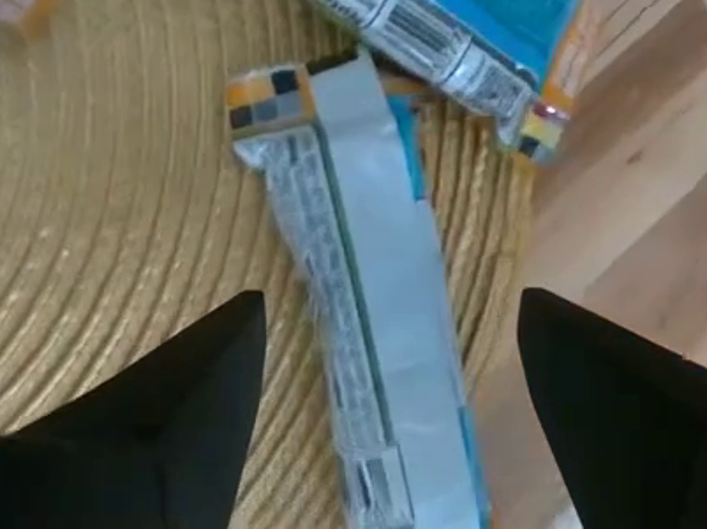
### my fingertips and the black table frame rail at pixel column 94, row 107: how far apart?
not in view

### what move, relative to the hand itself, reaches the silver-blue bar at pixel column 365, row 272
left by 0.5cm / up by 0.6cm / forward by 0.4cm

